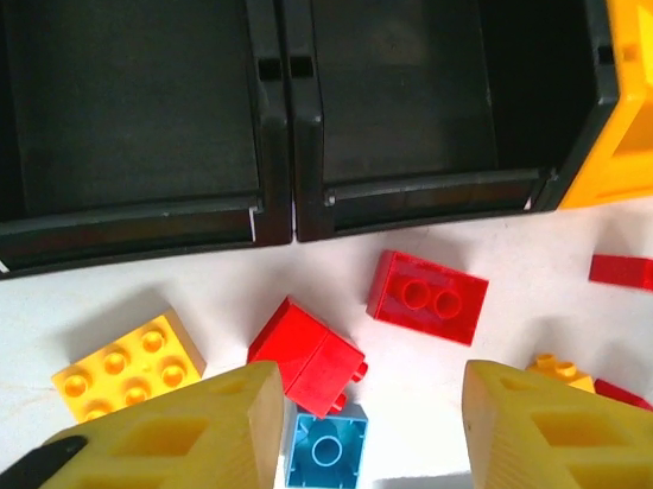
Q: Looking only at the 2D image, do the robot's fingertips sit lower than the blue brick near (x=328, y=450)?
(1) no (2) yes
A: 1
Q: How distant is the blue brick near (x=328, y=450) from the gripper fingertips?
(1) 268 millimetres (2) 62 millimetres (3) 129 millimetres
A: 3
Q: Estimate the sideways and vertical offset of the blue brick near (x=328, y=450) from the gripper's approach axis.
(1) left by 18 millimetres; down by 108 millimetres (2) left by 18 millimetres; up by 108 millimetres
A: 1
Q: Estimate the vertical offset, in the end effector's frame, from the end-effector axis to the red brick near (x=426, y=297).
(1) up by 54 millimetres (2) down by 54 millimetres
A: 2
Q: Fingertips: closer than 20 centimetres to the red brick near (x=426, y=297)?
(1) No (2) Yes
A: 2
